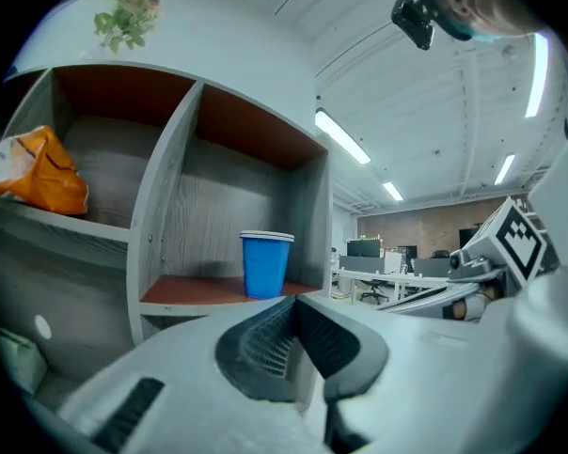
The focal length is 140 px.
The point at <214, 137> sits twenty-four centimetres from the camera.
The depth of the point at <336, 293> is two hundred forty-six centimetres.
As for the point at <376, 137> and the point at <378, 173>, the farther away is the point at <378, 173>.
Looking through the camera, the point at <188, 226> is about twenty-three centimetres away.
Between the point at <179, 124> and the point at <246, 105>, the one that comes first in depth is the point at <179, 124>.
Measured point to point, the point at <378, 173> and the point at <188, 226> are three hundred seventy-four centimetres apart.
